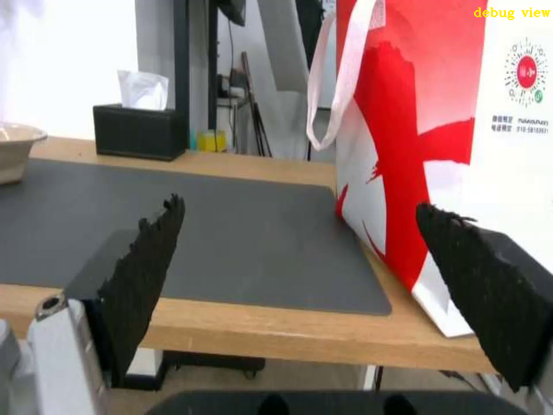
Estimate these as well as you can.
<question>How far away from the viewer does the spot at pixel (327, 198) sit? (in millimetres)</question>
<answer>604</answer>
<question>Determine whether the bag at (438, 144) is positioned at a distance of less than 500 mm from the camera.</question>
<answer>yes</answer>
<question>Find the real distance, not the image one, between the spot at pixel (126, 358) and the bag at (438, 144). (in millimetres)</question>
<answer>282</answer>
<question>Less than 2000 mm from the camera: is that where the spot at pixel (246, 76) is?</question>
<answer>no</answer>
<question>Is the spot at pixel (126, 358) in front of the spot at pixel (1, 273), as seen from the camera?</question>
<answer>yes</answer>
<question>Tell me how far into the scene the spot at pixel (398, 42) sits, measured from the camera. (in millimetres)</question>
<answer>278</answer>
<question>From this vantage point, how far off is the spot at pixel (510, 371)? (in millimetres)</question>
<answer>78</answer>
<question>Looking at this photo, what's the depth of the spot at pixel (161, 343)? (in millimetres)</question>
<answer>273</answer>
